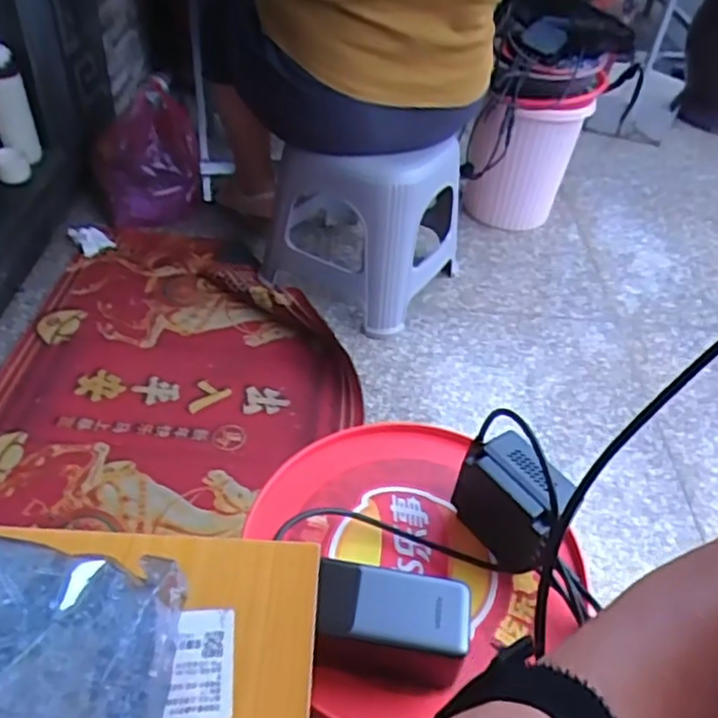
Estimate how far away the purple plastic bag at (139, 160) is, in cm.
139.1
